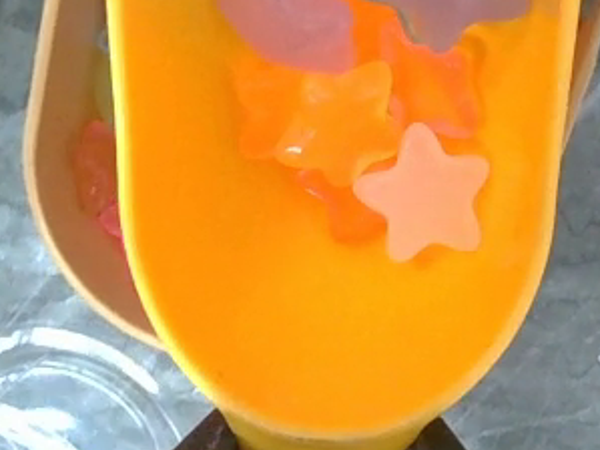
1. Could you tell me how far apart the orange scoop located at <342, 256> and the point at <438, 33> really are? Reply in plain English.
Around 3.5 centimeters.
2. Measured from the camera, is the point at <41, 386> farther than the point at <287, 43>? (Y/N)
Y
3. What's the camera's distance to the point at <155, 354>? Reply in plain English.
It's 23.6 centimeters away.
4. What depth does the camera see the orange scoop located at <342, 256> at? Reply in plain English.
Somewhere near 13.1 centimeters.
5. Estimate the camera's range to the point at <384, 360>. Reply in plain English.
That's 12.3 centimeters.
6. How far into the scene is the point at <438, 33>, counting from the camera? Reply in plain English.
11.9 centimeters.
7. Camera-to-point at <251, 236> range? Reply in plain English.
Its depth is about 13.2 centimeters.
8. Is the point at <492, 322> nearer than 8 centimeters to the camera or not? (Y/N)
N
